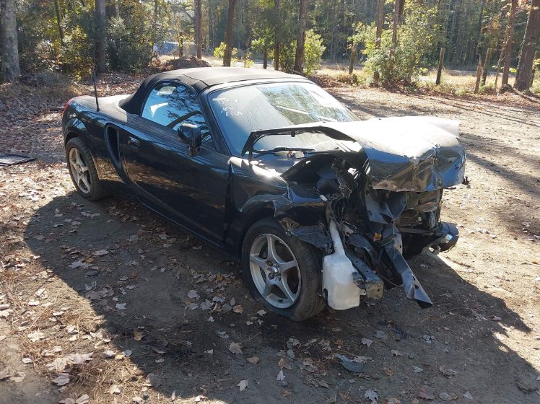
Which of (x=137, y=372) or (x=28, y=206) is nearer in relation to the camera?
(x=137, y=372)

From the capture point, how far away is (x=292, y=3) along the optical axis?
25661 millimetres

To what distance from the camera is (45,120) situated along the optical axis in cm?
1059

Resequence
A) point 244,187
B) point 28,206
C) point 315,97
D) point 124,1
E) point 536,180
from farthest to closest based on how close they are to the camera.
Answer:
point 124,1, point 536,180, point 28,206, point 315,97, point 244,187

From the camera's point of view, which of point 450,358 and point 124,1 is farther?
point 124,1

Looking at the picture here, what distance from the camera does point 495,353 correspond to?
340 cm

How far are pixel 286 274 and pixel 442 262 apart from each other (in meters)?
1.98

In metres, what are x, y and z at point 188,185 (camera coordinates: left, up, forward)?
(0.75, 0.15, 4.19)

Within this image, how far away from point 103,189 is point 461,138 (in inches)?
304

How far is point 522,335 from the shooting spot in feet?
11.9

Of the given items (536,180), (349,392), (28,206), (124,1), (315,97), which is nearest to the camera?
(349,392)

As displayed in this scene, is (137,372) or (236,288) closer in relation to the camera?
(137,372)

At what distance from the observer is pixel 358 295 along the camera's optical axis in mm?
3164

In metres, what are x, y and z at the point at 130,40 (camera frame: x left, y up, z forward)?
(6.04, 6.98, 19.74)

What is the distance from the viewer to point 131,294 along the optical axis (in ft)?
13.3

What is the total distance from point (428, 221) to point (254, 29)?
2208 cm

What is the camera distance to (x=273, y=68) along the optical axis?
79.2ft

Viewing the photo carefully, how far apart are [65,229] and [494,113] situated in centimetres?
1311

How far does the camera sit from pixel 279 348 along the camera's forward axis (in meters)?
3.37

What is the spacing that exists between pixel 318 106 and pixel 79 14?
689 inches

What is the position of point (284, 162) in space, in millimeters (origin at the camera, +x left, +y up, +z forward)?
(-122, 324, 3751)

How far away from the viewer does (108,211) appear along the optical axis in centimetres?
568

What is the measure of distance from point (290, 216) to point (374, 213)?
0.61 metres
